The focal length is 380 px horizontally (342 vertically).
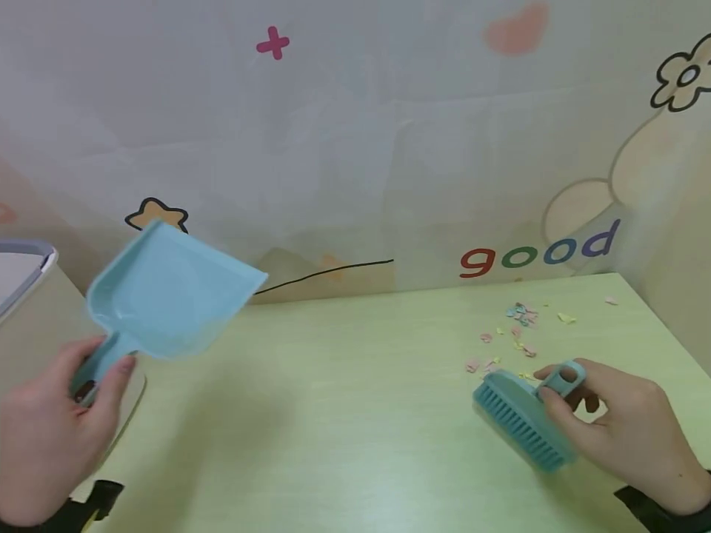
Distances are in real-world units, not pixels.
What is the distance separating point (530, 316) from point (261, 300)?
1.481 feet

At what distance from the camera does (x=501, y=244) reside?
0.624 m

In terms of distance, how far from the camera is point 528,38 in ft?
1.438

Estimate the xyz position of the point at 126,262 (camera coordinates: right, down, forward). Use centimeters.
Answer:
(-23.4, -0.5, 37.3)

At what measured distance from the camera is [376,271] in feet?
2.119

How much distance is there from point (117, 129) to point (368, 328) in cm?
47.4

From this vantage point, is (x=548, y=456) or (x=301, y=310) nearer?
(x=548, y=456)

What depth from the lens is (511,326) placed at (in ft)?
2.041

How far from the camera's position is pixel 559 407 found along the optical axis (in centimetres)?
35.7

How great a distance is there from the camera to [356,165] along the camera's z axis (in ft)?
1.663

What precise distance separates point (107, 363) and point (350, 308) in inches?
15.61

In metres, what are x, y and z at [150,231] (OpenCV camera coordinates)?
(-0.217, -0.042, 0.388)

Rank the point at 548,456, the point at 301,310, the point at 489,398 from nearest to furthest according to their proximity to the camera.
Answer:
the point at 548,456, the point at 489,398, the point at 301,310

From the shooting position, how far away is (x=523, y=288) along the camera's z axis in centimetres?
68.3

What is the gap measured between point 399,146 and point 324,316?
32.9 cm

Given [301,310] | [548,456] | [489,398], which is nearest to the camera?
[548,456]

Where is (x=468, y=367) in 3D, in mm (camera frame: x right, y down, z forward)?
(167, 166, 570)

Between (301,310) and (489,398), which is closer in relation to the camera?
(489,398)

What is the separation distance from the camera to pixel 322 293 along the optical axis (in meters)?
0.664

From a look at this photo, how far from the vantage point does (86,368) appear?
0.319 metres

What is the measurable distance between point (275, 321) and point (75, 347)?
0.348 m

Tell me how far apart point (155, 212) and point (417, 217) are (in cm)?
37.9
